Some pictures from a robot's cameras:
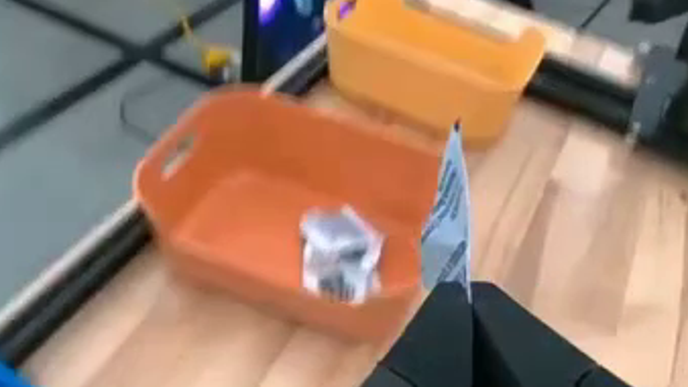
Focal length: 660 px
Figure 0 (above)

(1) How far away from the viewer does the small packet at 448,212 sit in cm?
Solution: 11.7 centimeters
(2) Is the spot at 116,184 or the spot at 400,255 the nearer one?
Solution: the spot at 400,255
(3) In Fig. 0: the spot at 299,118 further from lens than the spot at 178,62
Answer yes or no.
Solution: no
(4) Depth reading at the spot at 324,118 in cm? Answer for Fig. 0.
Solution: 50.6 centimeters
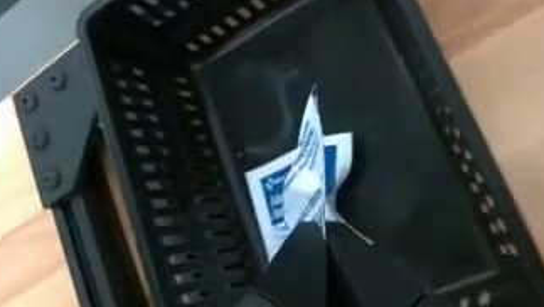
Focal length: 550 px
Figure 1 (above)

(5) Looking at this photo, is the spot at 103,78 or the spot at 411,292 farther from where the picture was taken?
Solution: the spot at 103,78
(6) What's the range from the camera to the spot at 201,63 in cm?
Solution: 23.5 centimeters
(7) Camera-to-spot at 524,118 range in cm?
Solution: 17.9 centimeters
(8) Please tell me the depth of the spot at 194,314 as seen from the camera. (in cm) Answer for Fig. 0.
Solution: 45.9 centimeters
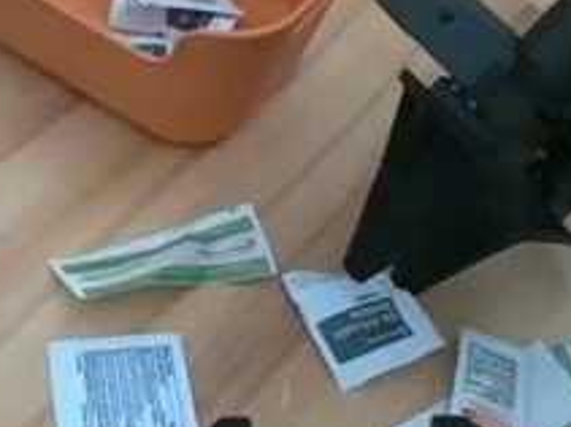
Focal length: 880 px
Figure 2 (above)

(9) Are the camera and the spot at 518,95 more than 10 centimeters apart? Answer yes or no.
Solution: yes
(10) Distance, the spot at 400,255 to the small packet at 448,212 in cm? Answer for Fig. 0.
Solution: 39.6 centimeters
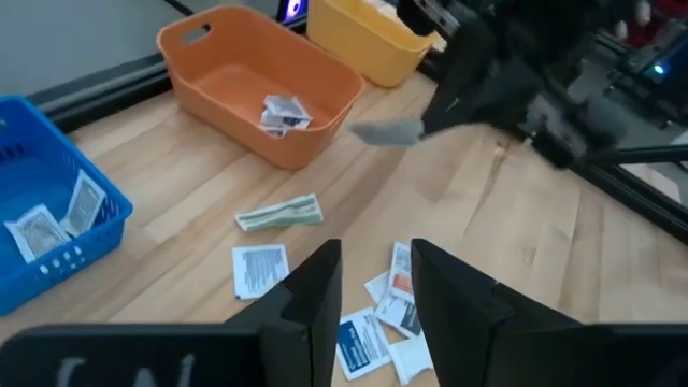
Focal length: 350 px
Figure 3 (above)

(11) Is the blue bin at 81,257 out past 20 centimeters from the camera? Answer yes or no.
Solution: yes
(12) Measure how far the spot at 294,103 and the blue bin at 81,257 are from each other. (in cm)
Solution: 28.8 centimeters
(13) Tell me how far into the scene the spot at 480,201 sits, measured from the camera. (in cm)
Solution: 46.7 centimeters
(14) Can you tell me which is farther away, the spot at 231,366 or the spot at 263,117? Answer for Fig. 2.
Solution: the spot at 263,117
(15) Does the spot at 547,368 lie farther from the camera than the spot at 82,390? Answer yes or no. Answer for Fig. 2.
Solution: yes
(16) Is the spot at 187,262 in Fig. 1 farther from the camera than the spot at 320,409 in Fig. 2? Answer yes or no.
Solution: no
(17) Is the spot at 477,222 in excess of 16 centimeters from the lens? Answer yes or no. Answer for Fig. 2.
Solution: yes
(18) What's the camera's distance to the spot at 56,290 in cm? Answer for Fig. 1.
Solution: 26.6 centimeters
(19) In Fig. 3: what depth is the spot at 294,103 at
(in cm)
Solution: 45.2 centimeters
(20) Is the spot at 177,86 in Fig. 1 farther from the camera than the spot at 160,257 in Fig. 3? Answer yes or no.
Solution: no
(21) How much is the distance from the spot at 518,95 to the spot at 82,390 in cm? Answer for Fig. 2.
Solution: 17.7 centimeters
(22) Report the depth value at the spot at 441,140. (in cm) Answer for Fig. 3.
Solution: 52.5 centimeters
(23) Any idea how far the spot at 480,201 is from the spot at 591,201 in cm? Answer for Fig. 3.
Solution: 22.8 centimeters
